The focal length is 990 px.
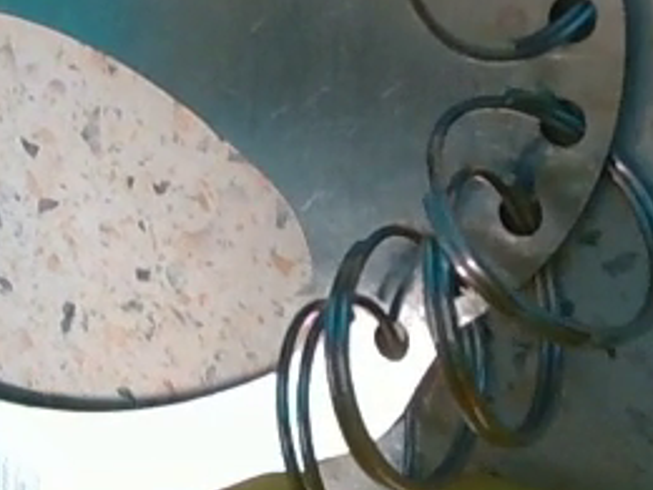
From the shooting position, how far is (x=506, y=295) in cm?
8.9

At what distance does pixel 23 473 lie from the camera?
137 mm

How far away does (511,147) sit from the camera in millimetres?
88

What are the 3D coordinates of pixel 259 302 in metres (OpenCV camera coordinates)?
(-0.007, 0.006, 0.109)

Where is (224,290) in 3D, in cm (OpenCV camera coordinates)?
(-1.1, 0.5, 11.1)

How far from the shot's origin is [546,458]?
9.3 cm

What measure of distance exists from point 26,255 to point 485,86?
0.225 ft

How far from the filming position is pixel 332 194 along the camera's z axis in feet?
0.329

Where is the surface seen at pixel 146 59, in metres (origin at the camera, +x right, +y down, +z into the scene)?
(-0.020, -0.021, 0.111)

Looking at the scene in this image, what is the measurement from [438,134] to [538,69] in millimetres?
11

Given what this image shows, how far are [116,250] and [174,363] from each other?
1.5 centimetres

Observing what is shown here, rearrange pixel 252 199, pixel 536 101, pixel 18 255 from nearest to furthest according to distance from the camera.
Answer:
pixel 536 101, pixel 252 199, pixel 18 255

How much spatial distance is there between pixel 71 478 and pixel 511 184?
0.245 feet

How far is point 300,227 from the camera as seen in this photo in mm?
104

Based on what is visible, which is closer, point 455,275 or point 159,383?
point 455,275

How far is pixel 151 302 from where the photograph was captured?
4.64 inches

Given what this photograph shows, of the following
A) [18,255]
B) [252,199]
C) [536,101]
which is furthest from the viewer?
[18,255]

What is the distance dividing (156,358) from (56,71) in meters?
0.037

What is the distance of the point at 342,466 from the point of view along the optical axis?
10.6 cm

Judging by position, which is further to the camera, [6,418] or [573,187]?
[6,418]

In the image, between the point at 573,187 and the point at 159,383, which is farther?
the point at 159,383

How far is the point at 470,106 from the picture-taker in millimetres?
89
